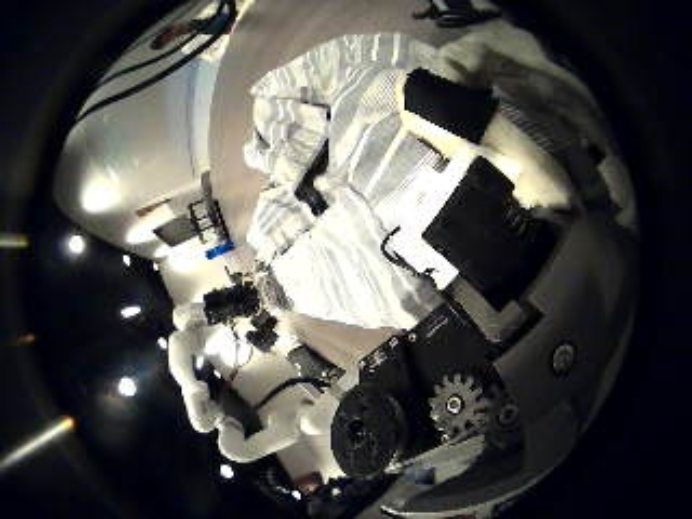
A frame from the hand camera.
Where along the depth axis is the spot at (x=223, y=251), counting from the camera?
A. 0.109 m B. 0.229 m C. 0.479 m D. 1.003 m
D
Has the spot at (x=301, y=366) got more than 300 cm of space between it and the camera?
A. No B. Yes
A
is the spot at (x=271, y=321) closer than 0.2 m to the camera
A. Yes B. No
B
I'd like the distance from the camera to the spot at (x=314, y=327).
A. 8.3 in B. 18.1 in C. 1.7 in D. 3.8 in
B
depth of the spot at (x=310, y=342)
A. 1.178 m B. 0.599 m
B
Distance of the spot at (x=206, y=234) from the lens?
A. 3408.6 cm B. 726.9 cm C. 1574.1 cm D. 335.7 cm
D
